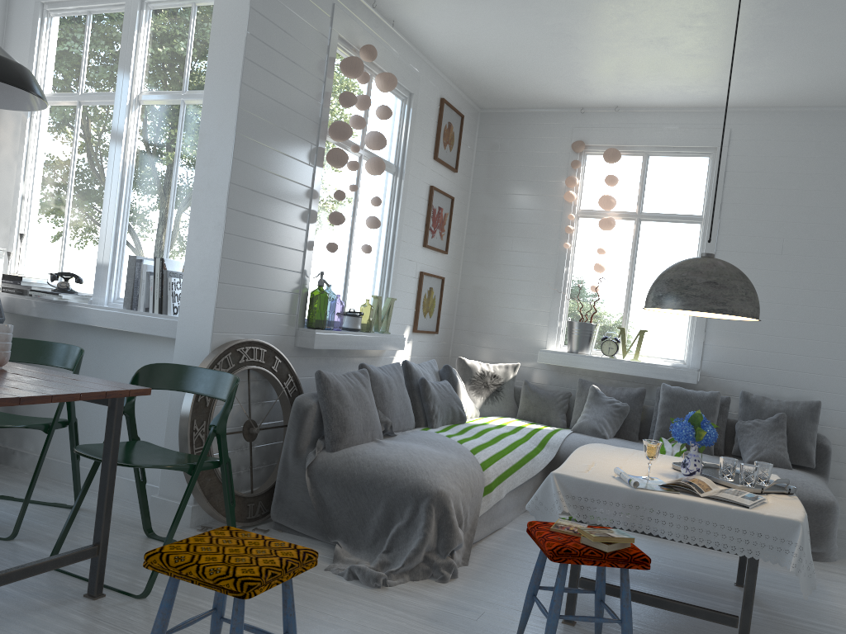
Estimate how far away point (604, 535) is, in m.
2.99
